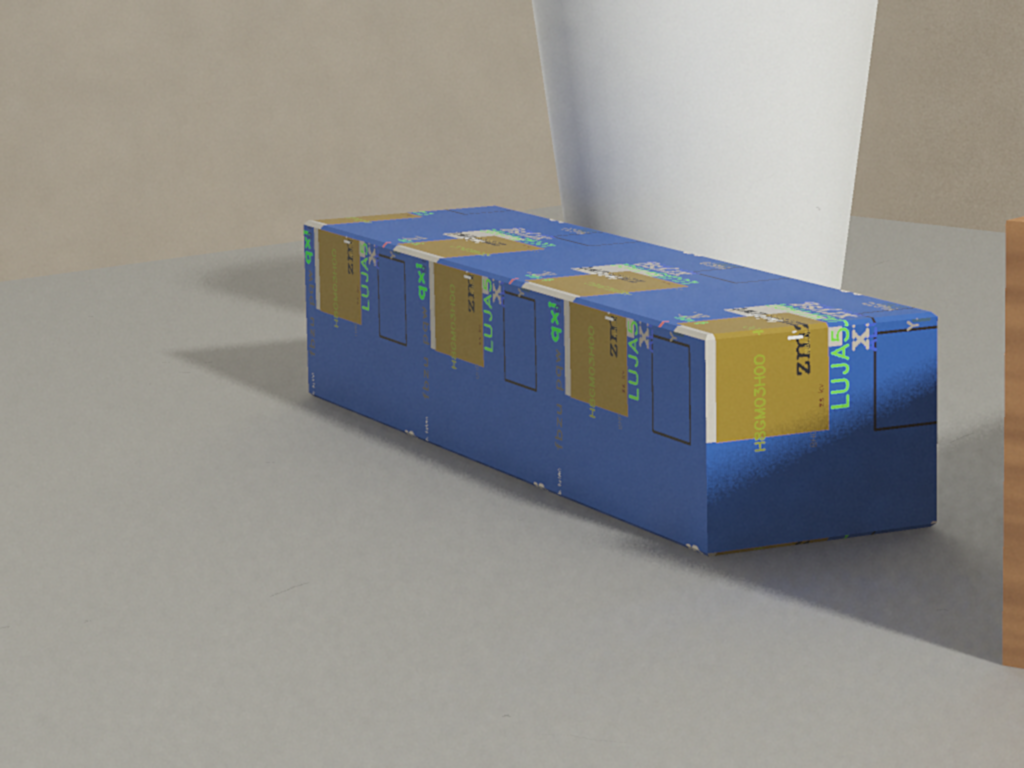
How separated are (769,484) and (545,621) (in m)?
0.061

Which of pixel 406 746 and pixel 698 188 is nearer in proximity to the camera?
pixel 406 746

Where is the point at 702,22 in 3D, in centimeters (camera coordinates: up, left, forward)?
(7.4, -3.9, 68.0)

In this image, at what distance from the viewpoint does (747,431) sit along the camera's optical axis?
0.558 m

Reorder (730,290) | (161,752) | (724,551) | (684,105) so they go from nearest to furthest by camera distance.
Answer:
(161,752)
(724,551)
(730,290)
(684,105)

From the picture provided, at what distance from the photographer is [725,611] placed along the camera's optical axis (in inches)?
20.58

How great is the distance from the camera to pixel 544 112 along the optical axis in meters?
3.362

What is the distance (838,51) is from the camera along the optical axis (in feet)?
2.275

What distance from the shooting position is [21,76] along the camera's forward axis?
323.5cm

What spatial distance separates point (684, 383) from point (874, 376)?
34 millimetres

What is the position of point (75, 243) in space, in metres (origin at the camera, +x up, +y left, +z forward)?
(0.139, 0.431, 3.275)

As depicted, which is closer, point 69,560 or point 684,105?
point 69,560

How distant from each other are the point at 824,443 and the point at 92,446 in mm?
169

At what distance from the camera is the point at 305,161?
331.4cm

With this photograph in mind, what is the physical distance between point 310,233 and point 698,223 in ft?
0.270

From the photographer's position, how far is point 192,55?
3.270 metres

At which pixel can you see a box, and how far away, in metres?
(631, 374), 0.577 metres

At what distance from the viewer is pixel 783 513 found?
1.849 ft
